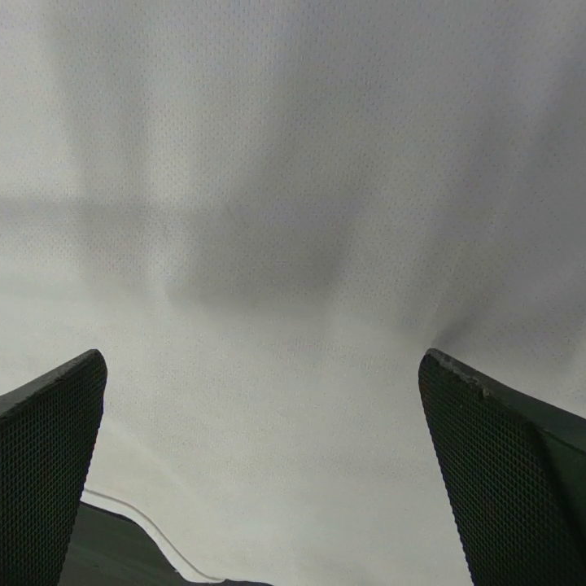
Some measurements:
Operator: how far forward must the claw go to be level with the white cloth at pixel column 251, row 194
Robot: Close to 34 mm.
